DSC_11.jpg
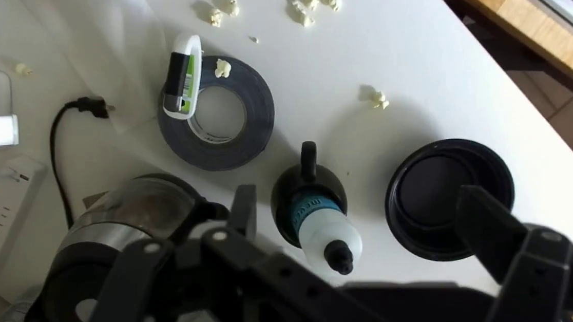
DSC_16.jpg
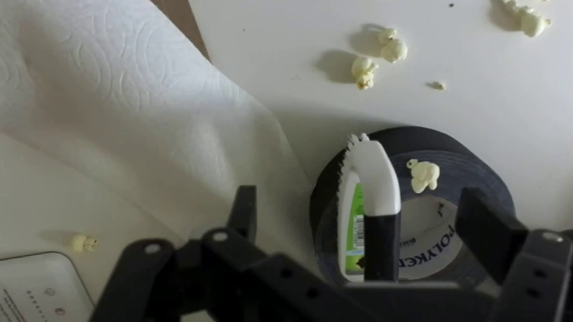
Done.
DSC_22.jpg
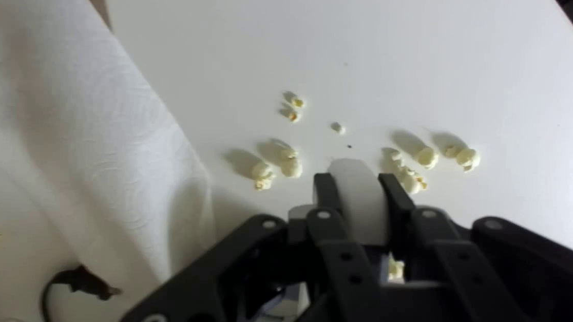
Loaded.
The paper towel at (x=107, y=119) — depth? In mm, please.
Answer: 285 millimeters
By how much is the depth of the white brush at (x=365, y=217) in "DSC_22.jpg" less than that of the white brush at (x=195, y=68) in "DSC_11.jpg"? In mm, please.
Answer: 303 millimeters
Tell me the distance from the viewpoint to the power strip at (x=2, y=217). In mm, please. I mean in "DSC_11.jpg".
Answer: 544 millimeters
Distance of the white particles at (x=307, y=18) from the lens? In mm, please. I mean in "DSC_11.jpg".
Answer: 508 millimeters
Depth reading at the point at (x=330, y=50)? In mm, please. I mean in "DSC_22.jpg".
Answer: 271 millimeters
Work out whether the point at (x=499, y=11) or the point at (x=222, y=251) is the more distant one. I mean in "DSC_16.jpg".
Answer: the point at (x=499, y=11)
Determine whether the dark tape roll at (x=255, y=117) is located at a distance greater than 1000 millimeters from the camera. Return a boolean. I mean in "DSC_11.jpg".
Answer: false
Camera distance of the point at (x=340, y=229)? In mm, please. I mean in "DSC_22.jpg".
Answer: 119 millimeters
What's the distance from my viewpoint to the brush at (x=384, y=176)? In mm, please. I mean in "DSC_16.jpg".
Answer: 205 millimeters
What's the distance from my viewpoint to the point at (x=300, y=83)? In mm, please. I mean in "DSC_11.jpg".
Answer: 535 millimeters
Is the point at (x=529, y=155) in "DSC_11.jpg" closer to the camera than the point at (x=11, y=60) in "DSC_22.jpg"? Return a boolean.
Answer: false
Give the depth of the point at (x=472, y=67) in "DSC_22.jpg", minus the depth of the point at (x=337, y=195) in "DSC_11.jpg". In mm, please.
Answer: -205 millimeters
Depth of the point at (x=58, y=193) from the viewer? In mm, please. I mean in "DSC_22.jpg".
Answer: 328 millimeters
